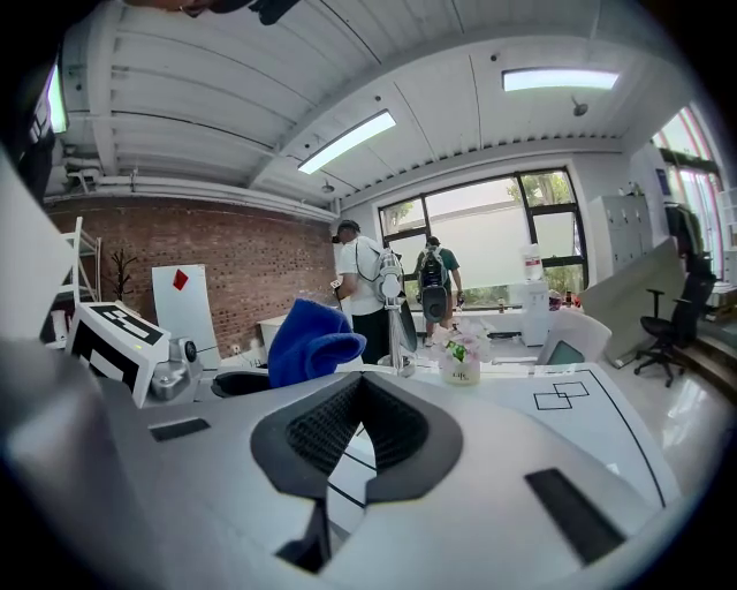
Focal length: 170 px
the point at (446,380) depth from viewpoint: 50 centimetres
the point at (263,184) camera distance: 234 centimetres
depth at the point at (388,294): 45 centimetres
